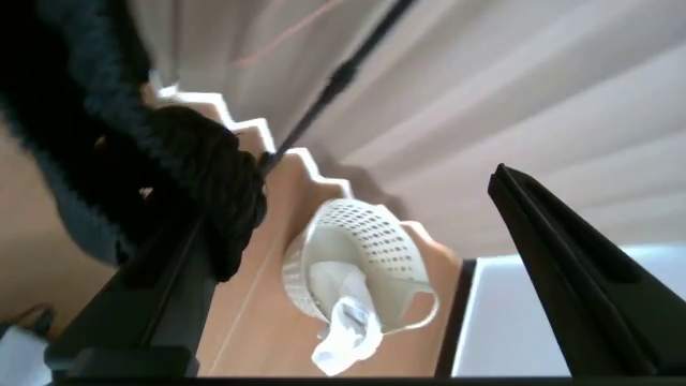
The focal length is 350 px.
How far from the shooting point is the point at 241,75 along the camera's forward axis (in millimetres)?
1079

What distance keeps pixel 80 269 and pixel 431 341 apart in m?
1.30

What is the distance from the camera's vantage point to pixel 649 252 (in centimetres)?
101.7

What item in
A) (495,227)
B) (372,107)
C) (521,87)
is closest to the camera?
(521,87)

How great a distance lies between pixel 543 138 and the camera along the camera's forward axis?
2.715 feet

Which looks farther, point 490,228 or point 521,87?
point 490,228

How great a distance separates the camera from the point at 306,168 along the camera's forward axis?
1396mm

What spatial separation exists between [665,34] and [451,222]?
3.056ft

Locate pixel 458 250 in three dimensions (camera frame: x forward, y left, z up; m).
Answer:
(1.596, -0.540, -0.253)

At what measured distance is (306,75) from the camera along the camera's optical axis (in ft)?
3.30

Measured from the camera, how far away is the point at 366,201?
1.52 metres

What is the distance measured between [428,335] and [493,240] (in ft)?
1.58

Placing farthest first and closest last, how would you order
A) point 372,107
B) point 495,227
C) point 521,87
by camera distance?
point 495,227 → point 372,107 → point 521,87

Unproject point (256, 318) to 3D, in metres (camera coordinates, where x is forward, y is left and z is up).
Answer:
(1.187, 0.287, -0.423)

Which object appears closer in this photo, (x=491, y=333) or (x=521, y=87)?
(x=521, y=87)

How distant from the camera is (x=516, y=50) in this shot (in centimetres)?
67.4

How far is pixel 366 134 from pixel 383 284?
530 mm

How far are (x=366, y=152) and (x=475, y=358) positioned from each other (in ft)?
2.92

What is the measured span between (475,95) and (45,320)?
1.12 metres

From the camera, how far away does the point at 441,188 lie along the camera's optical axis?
1.21 meters

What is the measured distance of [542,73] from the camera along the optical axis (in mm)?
691

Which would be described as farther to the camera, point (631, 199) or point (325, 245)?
point (325, 245)

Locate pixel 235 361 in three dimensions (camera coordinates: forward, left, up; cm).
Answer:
(112.8, 34.4, -54.3)
